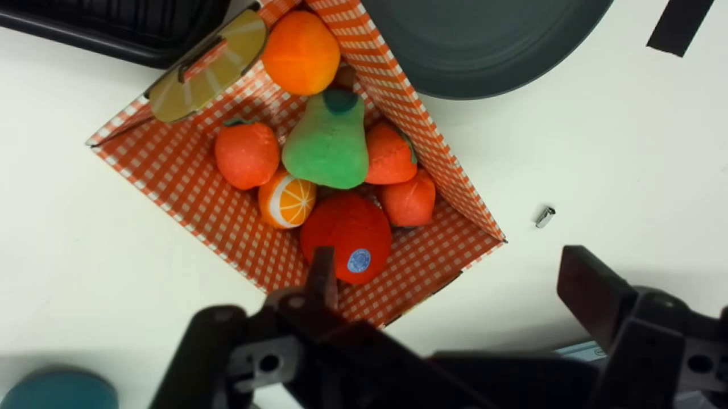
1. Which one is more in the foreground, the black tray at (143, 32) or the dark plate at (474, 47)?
black tray
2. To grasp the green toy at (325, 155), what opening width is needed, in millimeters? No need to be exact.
56
